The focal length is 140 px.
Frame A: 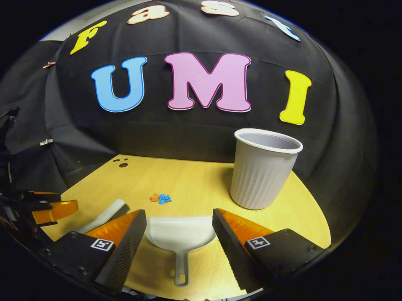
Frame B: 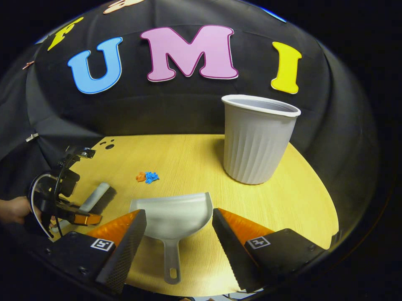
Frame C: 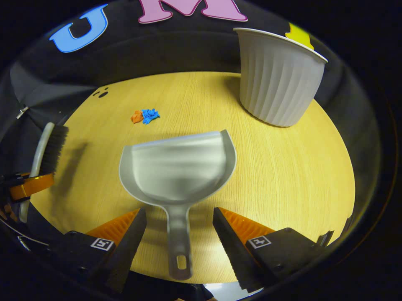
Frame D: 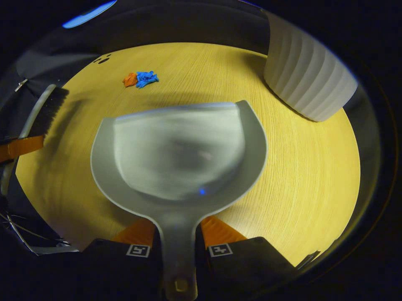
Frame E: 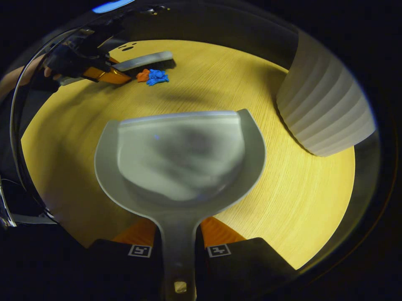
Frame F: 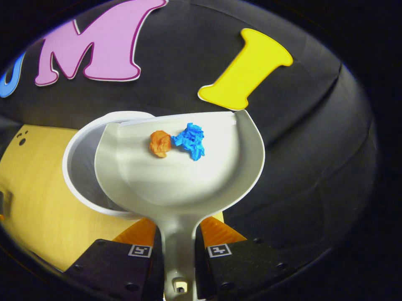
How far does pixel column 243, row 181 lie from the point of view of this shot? around 139 millimeters
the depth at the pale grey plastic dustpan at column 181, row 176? around 155 millimeters
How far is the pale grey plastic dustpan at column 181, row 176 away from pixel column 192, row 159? around 26 millimeters
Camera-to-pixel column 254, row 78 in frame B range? around 423 millimeters
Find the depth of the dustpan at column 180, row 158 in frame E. around 160 millimeters
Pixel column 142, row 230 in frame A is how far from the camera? around 110 millimeters
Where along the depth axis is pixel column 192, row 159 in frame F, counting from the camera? around 162 millimeters
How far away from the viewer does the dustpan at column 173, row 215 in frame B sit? around 279 millimeters
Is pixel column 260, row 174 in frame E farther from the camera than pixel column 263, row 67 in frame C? no
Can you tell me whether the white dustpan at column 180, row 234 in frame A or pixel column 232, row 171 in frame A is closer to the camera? the white dustpan at column 180, row 234 in frame A
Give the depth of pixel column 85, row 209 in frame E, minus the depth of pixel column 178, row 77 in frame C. -310 millimeters
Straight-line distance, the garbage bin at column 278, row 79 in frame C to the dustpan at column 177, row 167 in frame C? around 259 millimeters
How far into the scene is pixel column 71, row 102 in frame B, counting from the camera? around 433 millimeters
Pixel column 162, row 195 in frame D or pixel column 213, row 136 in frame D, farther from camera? pixel column 213, row 136 in frame D
